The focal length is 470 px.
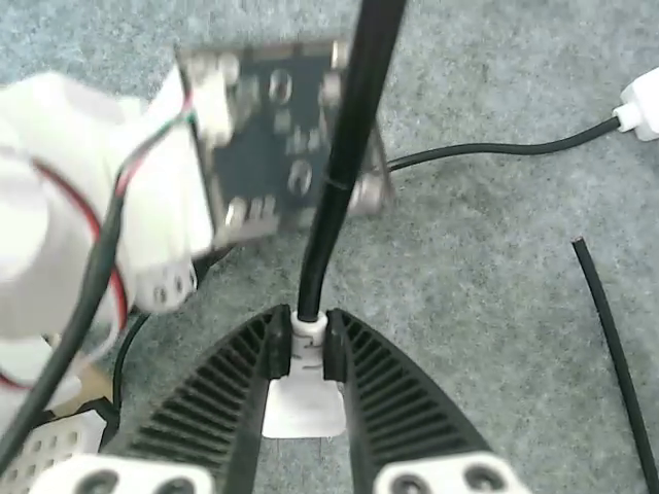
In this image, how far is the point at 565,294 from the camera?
0.772ft

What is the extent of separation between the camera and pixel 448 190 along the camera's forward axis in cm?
24.7

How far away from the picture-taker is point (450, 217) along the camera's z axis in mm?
244

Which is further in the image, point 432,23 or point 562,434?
point 432,23

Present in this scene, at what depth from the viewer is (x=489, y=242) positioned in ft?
0.793

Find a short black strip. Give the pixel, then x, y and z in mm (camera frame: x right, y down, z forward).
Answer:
[617,350], at (141, 52, 227)

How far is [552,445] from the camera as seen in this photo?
22.3cm

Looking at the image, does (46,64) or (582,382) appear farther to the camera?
(46,64)

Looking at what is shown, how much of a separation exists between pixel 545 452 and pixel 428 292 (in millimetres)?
92

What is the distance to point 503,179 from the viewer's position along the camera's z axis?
24.7 centimetres

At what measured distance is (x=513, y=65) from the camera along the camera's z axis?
0.258 meters

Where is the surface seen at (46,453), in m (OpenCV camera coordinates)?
(-0.127, 0.096, 0.213)

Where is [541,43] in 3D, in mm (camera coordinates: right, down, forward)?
(119, -110, 260)

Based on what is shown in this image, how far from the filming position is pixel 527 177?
24.7cm

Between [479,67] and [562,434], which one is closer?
[562,434]

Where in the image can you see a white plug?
[304,397]

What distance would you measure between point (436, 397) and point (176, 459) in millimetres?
50

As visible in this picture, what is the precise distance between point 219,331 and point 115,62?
16.1cm
